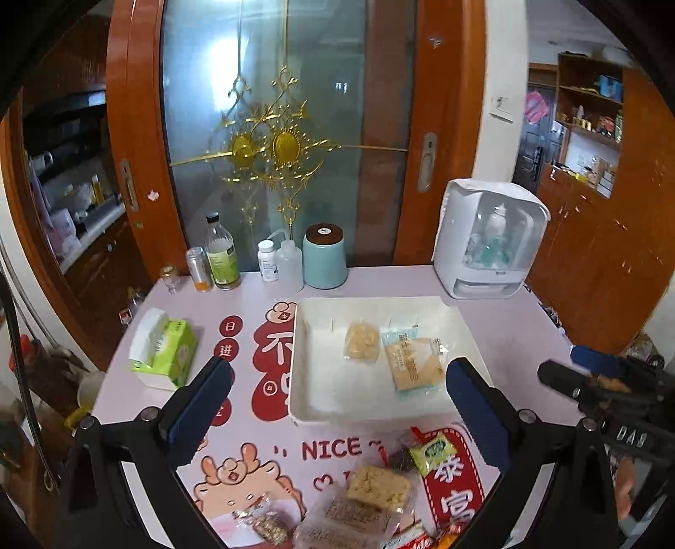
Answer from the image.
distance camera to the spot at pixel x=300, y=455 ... 336 mm
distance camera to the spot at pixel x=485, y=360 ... 475 mm
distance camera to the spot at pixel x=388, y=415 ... 390 mm
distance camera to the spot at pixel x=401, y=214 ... 670 mm
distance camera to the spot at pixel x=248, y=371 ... 453 mm
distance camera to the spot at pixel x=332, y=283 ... 640 mm
